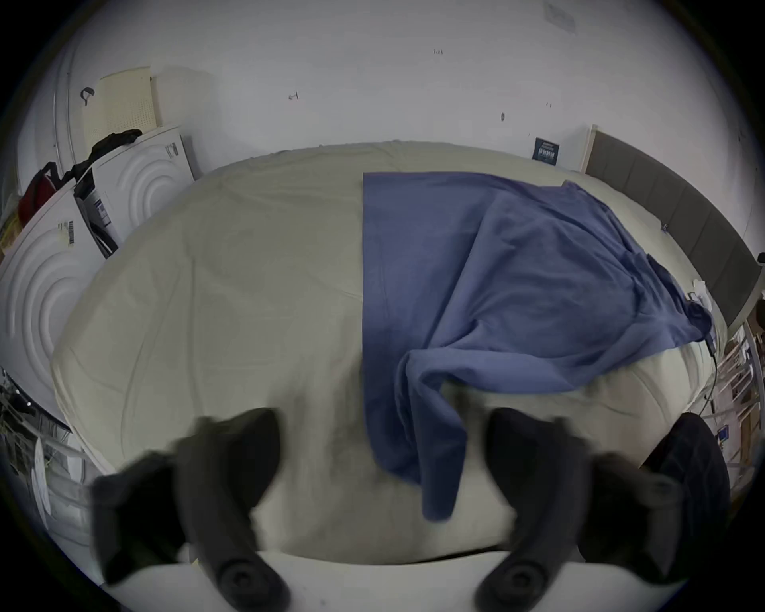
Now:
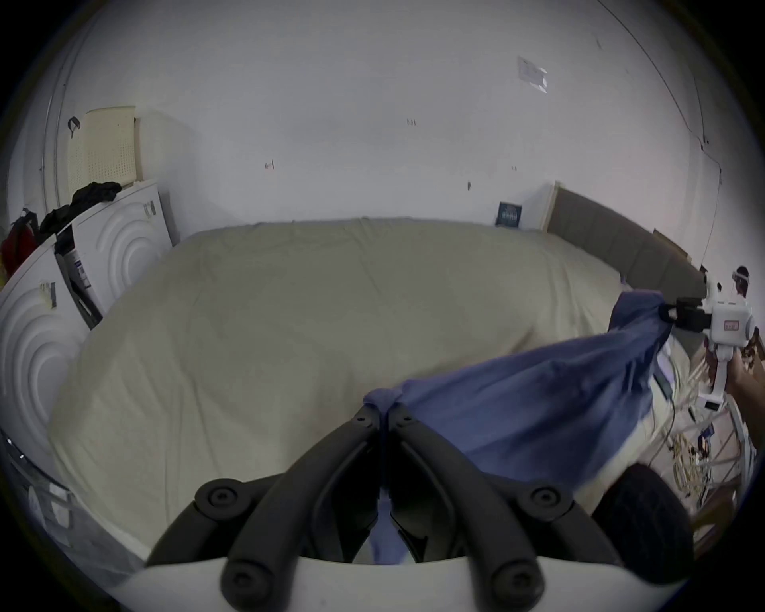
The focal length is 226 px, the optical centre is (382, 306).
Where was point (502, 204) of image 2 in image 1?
[538, 141]
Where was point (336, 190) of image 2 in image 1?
[364, 116]
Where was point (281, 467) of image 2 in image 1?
[252, 304]
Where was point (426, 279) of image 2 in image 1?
[463, 168]
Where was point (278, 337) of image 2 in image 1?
[291, 195]
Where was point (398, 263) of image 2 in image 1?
[432, 159]
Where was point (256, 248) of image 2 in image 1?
[279, 160]
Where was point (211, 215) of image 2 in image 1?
[234, 152]
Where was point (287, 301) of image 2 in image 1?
[306, 176]
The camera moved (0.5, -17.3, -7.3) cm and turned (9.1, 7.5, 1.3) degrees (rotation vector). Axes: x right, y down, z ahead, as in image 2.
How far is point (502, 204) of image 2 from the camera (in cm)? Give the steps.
In image 1: (538, 141)
Lens distortion: too large to triangulate
Depth ≈ 110.7 cm
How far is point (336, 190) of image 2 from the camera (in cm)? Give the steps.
In image 1: (364, 116)
Lens distortion: too large to triangulate
Depth ≈ 96.1 cm
